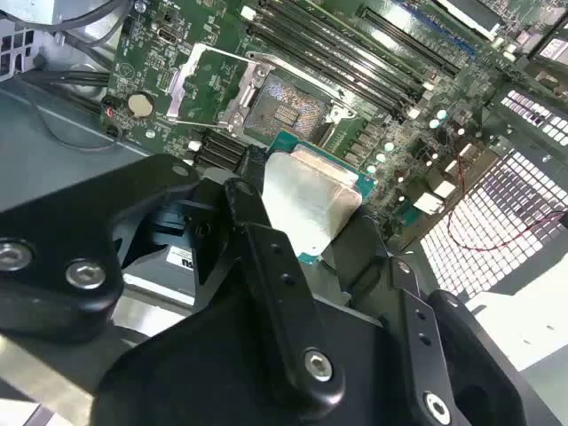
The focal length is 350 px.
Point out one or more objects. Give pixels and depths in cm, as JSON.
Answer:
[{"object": "cpu cover", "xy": [201, 84], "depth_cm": 29.0}]

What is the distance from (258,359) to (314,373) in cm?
1.1

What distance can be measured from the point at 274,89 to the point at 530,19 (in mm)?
196

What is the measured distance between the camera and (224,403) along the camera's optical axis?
0.056 m

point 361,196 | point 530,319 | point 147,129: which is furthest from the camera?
point 530,319

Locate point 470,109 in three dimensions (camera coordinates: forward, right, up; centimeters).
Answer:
(29.6, 16.0, 8.6)

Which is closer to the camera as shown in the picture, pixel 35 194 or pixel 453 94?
pixel 35 194

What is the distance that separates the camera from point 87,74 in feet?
0.971

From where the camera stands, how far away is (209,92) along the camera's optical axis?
0.963ft

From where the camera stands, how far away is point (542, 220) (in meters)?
0.228

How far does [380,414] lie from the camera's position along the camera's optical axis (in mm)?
67

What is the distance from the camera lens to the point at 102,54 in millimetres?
292

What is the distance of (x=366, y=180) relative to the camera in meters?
0.140

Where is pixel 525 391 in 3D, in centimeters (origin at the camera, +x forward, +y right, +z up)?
(8.6, 6.0, -4.5)

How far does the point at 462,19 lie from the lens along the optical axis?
19.8 centimetres

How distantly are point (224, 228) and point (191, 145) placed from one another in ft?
0.715

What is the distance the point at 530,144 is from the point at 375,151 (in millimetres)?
117

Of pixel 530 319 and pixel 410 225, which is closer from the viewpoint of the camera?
pixel 410 225
